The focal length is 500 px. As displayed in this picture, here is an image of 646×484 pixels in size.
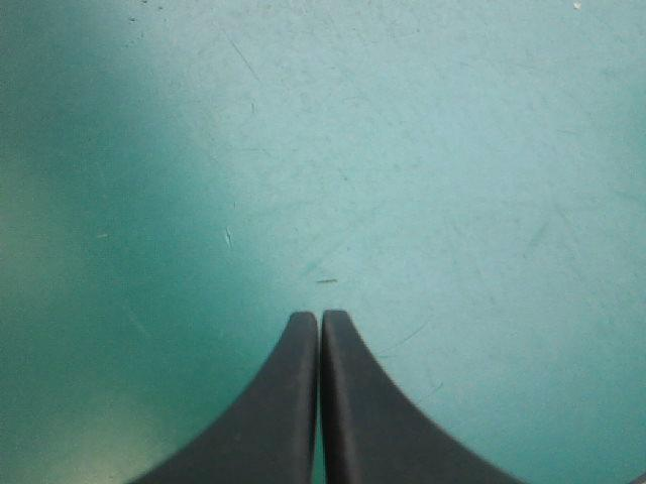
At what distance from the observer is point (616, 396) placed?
0.679 feet

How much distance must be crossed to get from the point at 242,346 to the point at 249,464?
15.9cm

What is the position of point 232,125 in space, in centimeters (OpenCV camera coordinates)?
(-4.3, -4.6, 25.1)

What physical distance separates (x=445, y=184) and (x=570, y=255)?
0.06 metres

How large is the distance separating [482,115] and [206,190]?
0.14 m

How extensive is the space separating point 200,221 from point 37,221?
77 millimetres

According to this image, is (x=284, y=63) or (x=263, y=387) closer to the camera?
(x=263, y=387)

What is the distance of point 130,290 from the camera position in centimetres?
22.5

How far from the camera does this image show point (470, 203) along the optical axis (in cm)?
23.4

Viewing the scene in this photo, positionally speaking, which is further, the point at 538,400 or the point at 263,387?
the point at 538,400

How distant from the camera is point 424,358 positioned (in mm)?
213

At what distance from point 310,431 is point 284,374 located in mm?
15

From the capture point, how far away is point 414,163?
0.792ft

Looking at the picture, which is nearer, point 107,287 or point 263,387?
point 263,387

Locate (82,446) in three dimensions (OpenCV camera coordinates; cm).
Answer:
(-9.6, 9.4, 20.5)

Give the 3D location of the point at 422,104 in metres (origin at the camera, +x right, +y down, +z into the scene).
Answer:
(0.052, -0.057, 0.251)

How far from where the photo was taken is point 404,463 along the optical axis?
0.202 feet

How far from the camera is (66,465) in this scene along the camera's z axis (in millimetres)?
203

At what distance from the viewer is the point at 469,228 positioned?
0.23 m

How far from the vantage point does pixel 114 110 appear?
256mm

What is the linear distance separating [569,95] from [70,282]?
254 millimetres
